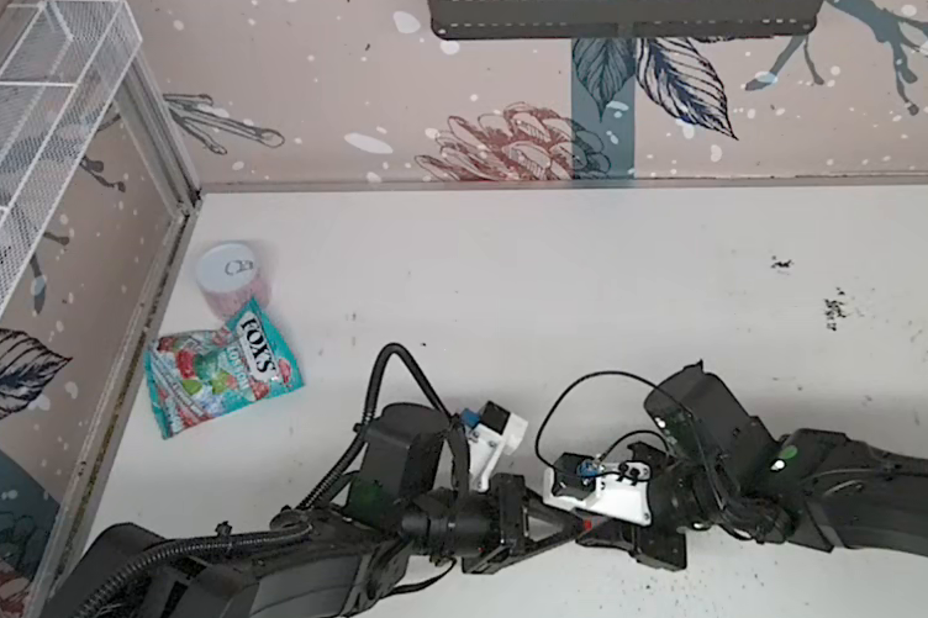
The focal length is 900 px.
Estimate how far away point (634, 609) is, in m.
0.87
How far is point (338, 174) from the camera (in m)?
1.27
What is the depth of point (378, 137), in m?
1.22
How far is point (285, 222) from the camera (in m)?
1.22
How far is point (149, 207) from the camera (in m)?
1.21
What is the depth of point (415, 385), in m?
0.84
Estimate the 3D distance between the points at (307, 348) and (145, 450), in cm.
20.5
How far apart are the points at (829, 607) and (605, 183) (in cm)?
63.4
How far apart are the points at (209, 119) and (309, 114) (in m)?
0.13
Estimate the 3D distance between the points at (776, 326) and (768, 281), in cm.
6.9
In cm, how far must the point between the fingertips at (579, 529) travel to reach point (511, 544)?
10.5
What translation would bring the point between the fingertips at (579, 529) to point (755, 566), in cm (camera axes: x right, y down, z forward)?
17.6, 5.2, 5.0
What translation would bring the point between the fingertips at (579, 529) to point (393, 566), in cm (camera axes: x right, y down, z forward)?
-14.6, -1.5, -14.7
